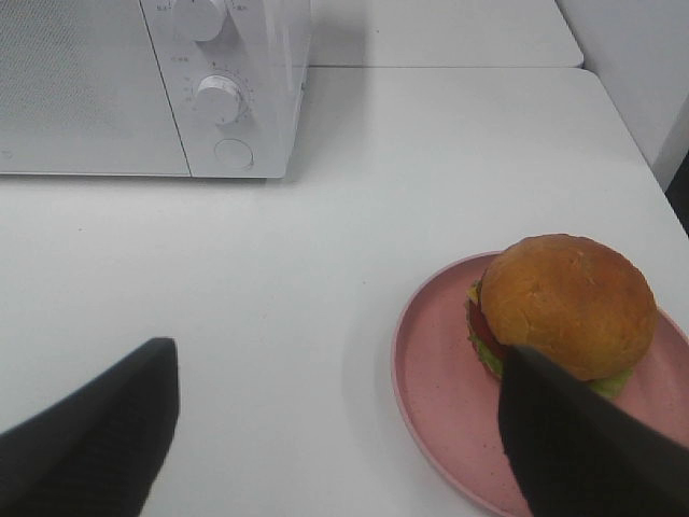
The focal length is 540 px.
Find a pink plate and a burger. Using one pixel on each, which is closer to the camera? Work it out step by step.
Pink plate: at (431, 366), depth ≈ 38.5 cm
Burger: at (565, 307), depth ≈ 30.3 cm
Compare the depths: 30.3 < 38.5
Closer to the camera: burger
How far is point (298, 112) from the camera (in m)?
0.58
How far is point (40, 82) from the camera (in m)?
0.46
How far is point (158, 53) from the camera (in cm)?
43.3
